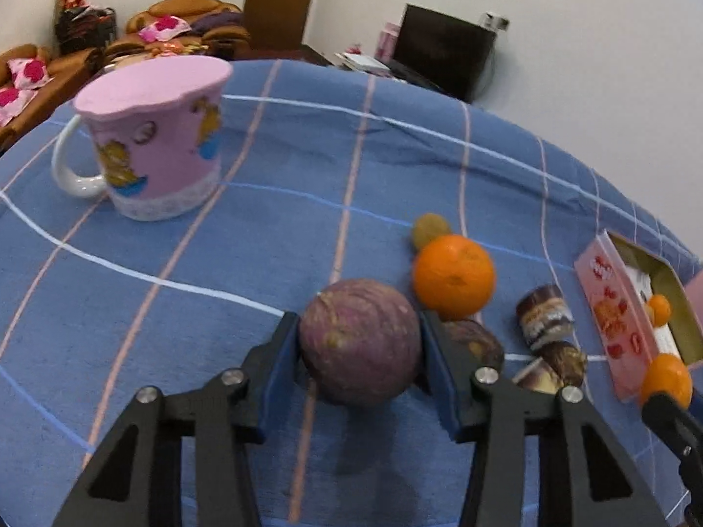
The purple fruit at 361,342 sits 0.089 m from the camera.
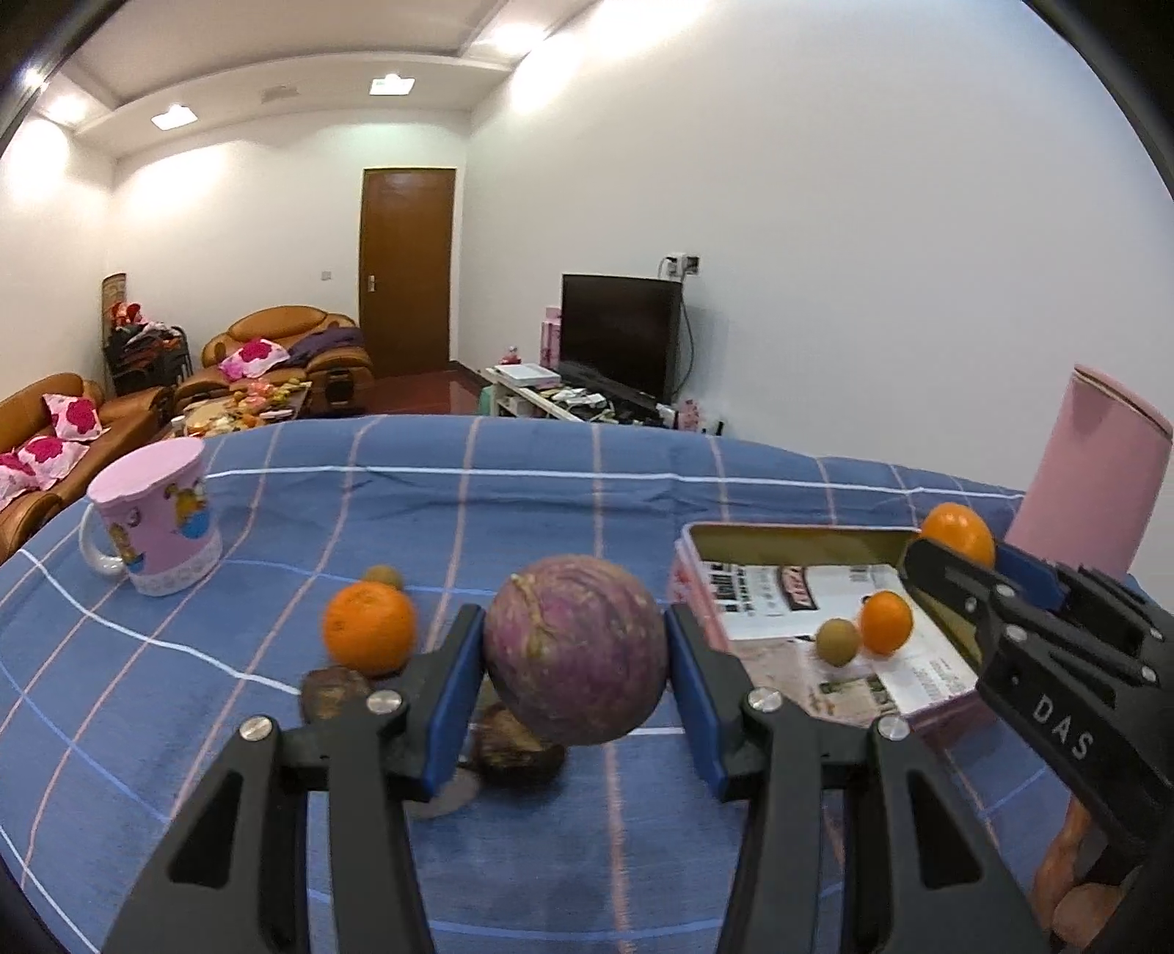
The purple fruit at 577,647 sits 0.090 m from the camera.
